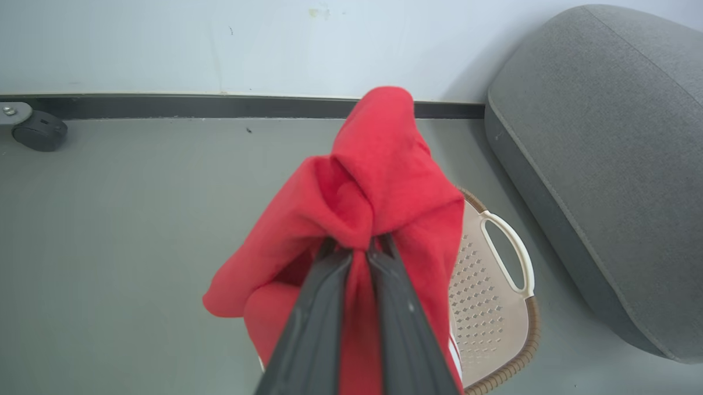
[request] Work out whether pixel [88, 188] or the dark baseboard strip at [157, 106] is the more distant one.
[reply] The farther one is the dark baseboard strip at [157, 106].
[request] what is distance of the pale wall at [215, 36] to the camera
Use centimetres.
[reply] 42 cm, roughly.
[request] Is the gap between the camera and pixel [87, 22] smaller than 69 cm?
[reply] yes
